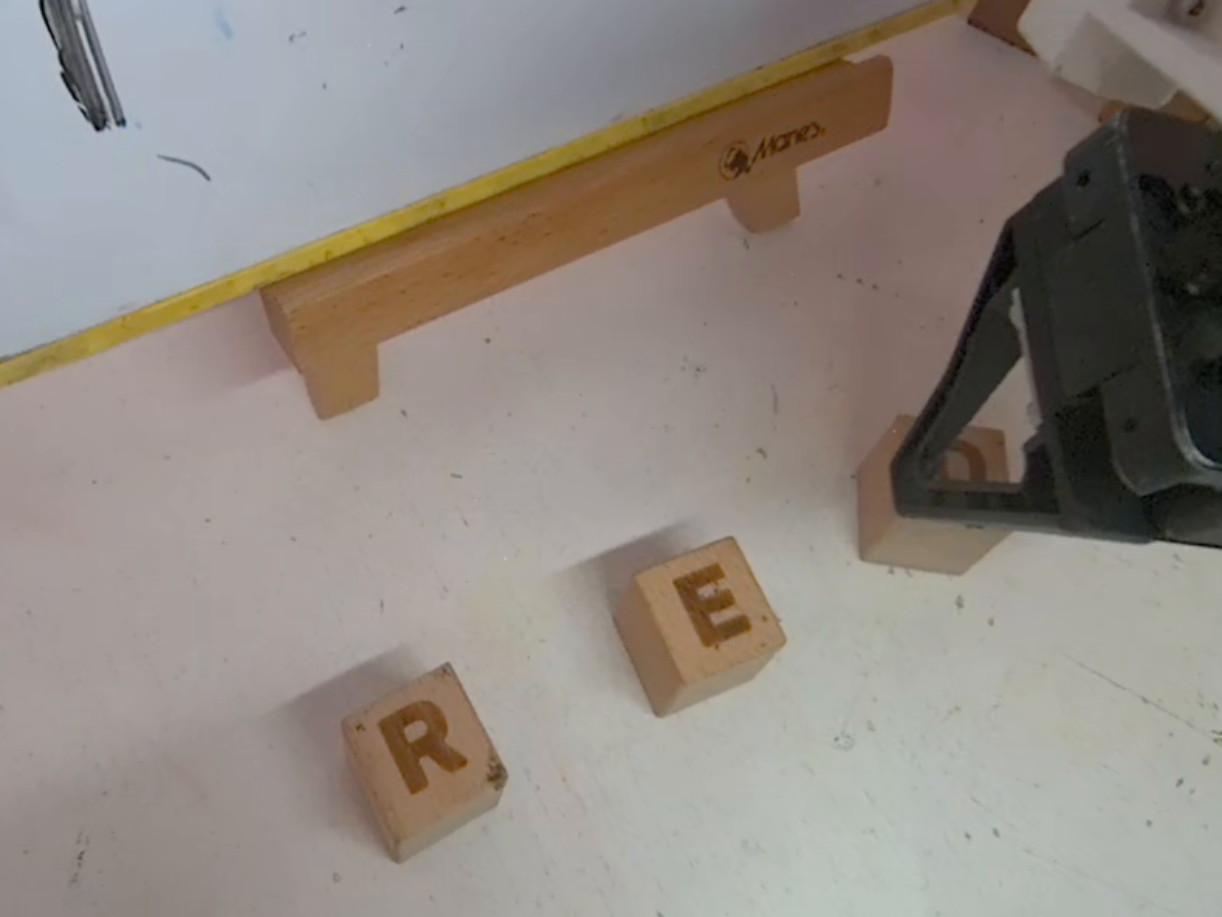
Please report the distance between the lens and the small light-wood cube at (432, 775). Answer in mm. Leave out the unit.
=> 237
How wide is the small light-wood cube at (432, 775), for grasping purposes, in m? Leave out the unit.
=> 0.030
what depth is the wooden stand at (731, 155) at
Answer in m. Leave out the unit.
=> 0.285
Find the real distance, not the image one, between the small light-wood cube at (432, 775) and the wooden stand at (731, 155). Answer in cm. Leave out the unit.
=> 17.5
